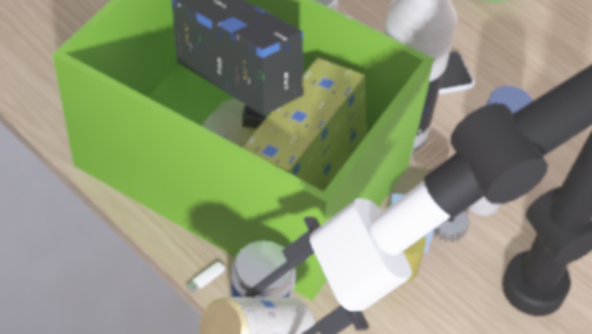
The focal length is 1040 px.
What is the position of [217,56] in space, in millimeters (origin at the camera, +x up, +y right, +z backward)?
(136, -97, -1294)

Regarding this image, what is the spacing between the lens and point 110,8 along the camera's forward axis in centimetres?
130.1

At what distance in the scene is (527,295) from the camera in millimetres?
1303

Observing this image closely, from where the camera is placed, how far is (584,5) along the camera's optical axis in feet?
5.498

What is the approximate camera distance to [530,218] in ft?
4.044

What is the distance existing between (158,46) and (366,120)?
30.7 centimetres

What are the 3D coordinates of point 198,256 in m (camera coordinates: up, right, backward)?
(-0.116, -0.126, -1.351)

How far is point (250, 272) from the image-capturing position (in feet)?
3.884

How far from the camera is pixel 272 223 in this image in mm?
1240

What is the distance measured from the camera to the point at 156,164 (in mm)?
1296

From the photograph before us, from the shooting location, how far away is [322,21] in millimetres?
1335

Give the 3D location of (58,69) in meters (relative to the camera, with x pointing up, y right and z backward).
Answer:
(0.117, -0.285, -1.266)

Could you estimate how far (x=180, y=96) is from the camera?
1507 mm

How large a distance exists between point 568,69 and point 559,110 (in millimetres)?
674
